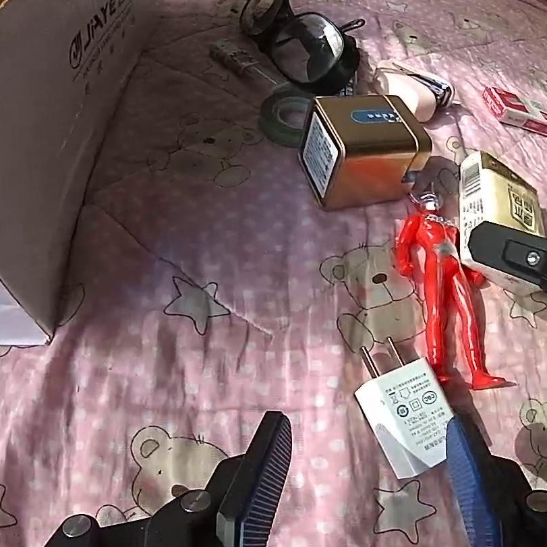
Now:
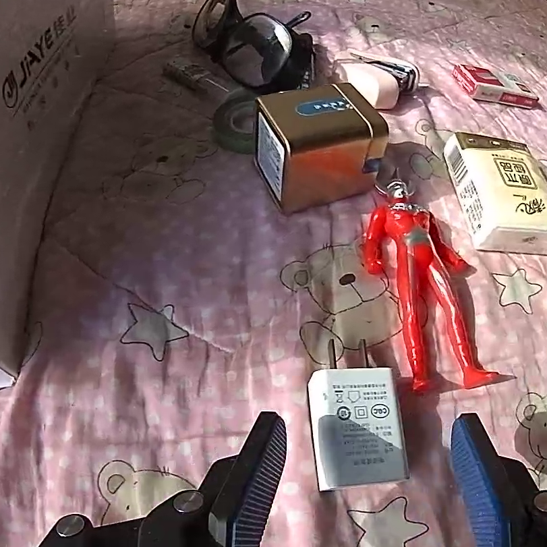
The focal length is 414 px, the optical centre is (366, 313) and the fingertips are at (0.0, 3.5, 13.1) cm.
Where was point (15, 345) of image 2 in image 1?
[53, 305]
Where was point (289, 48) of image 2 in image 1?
[340, 52]
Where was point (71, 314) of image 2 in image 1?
[113, 281]
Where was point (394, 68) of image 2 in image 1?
[432, 83]
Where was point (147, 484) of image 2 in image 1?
[181, 451]
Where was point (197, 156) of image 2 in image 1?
[243, 143]
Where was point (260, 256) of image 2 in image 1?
[301, 247]
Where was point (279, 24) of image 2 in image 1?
[331, 25]
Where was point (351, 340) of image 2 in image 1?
[380, 334]
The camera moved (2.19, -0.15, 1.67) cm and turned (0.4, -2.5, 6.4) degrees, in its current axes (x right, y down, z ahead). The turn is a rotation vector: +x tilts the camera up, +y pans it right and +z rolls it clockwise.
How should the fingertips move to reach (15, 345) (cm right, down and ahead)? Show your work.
Same point in image 1: (53, 305)
Lens distortion: too large to triangulate
Estimated depth: about 12.7 cm
Right of the camera: about -14.8 cm
Down from the camera: about 1.3 cm
Offset = (right, down, depth) - fingertips = (-14.8, 1.3, 12.7) - (0.0, 3.5, 13.1) = (-14.8, -2.2, -0.4) cm
Between the fingers? no
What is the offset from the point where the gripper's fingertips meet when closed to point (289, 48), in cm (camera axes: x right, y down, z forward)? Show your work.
Same point in image 1: (340, 52)
Lens distortion: too large to triangulate
Estimated depth: about 21.5 cm
Right of the camera: about -4.8 cm
Down from the camera: about -16.4 cm
Offset = (right, down, depth) - fingertips = (-4.8, -16.4, 21.5) - (0.0, 3.5, 13.1) = (-4.8, -19.9, 8.4) cm
Between the fingers? no
